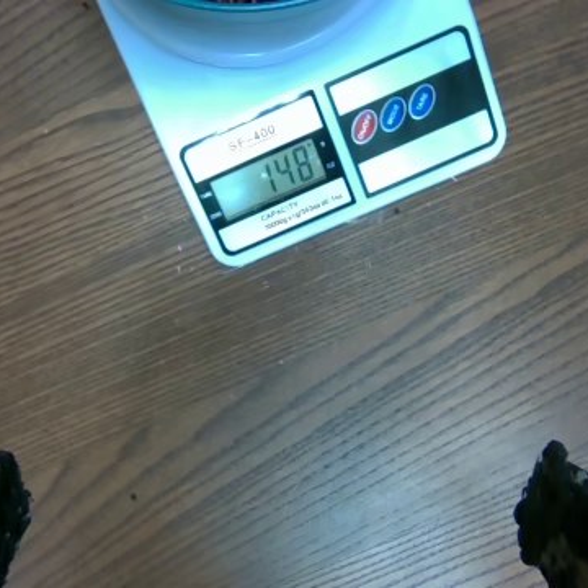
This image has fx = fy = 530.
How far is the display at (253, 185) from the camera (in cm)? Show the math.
Physical size ≈ 5.2 cm
Opposite edges: (218, 200), (319, 158)
Size in pixels = √((319 - 218)² + (200 - 158)²) = 109 px
Distance = focal length · physical size / size in pixels = 530 · 5.2 / 109 = 25.3 cm
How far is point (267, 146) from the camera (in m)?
0.249
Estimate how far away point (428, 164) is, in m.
0.255
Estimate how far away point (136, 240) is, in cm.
27.6
